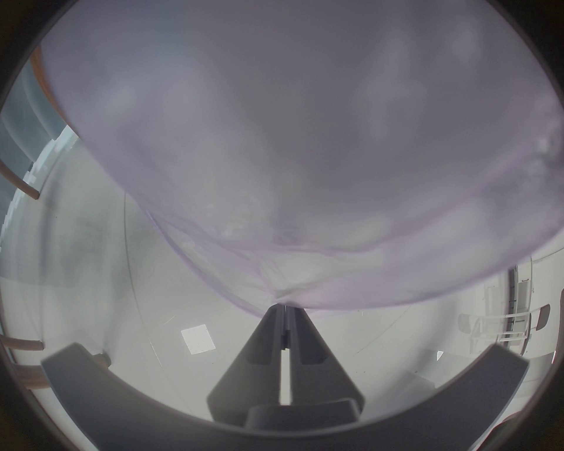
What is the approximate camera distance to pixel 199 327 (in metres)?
0.155

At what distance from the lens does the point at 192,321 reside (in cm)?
15.6

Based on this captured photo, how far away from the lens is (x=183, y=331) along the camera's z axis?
0.490 feet

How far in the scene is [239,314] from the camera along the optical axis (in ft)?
0.542

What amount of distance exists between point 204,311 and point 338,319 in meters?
0.181

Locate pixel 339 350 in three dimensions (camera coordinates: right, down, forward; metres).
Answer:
(0.084, 0.182, 0.176)

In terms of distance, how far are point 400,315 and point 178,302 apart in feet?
1.160

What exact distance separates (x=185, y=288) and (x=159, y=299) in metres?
0.045

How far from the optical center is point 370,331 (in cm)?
19.0

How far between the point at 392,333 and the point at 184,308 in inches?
12.98

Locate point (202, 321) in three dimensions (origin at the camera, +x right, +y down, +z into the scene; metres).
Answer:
(-0.099, 0.120, 0.159)

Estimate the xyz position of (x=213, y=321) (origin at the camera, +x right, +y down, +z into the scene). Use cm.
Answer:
(-8.5, 11.9, 16.1)

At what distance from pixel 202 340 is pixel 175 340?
0.129ft

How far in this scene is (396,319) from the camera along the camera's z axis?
0.203 m

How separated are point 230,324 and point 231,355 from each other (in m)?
0.044

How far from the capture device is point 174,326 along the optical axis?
5.84 inches

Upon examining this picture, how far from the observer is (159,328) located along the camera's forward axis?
0.142m

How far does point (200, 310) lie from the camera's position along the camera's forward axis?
0.161 meters
